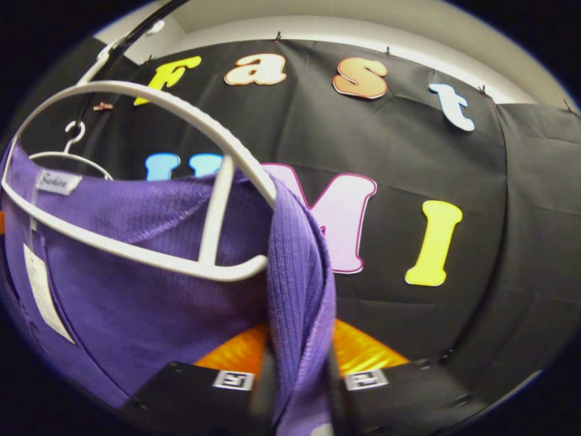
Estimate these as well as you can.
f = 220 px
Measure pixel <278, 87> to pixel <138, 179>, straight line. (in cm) Close to 60.3 centimetres.
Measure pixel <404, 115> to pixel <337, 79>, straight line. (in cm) Close to 26.5 centimetres.
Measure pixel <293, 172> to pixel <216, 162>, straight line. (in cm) Close to 23.4 centimetres.
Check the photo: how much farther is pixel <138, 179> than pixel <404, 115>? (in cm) 8.3 centimetres, approximately.
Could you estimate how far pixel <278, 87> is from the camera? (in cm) I'd say 56.4 centimetres.
